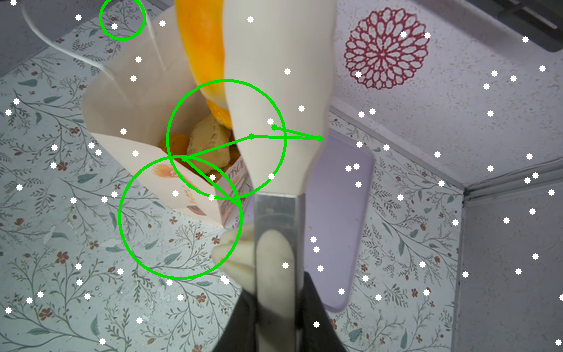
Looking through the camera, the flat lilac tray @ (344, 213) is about 47cm away.
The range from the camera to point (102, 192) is 39cm.
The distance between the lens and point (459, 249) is 51cm.
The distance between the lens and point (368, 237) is 47cm.
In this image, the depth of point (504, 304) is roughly 43cm.
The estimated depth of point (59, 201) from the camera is 37cm.
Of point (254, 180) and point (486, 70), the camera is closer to point (254, 180).
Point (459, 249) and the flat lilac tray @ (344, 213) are 33cm apart.
